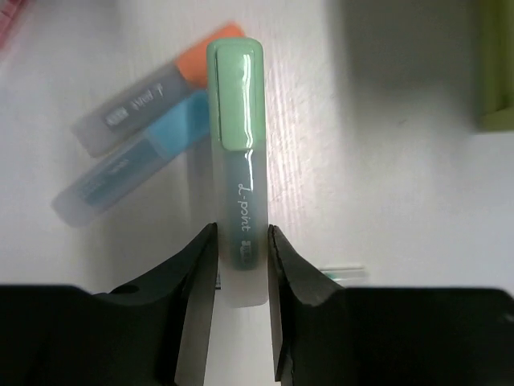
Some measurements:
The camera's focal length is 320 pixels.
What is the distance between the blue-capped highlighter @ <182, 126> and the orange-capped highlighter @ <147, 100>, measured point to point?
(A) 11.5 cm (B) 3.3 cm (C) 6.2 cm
B

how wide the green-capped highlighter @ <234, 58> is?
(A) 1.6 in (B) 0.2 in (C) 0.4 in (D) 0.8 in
D

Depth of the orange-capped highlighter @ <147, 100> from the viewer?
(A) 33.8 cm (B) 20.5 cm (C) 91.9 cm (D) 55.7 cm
B

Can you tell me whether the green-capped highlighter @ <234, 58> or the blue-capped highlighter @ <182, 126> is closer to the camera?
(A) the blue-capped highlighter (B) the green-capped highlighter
B

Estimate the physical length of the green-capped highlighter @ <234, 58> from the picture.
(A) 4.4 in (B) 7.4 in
A

